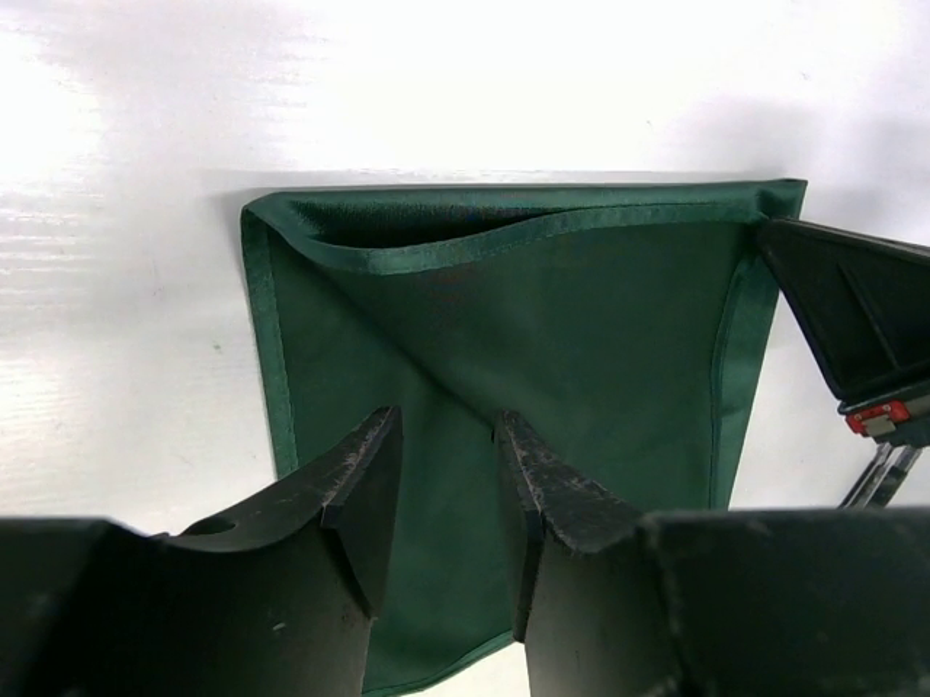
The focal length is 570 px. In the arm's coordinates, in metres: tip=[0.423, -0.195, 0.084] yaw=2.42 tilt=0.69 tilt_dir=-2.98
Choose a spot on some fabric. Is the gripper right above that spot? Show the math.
Fabric: pixel (599, 311)
Spot straight below the gripper: (363, 339)
Error right in the image ≈ 0.110 m
Error up in the image ≈ -0.005 m, ignoring height (the point only appears above the landing spot because of the viewpoint)
Image right, in the arm's axes = (cos(yaw), sin(yaw)) = (cos(2.42), sin(2.42)) = (-0.751, 0.661)
Image up, in the arm's axes = (-sin(yaw), cos(yaw)) = (-0.661, -0.751)
Move = error right * image right + error up * image up = 0.110 * (-0.751, 0.661) + (-0.005) * (-0.661, -0.751) = (-0.079, 0.076) m
New position = tip + move = (0.423, -0.195) + (-0.079, 0.076) = (0.344, -0.119) m
Length of the move = sqrt((-0.079)^2 + 0.076^2) = 0.110 m
Lined up (within 0.02 m)? 0.110 >= 0.02, so no
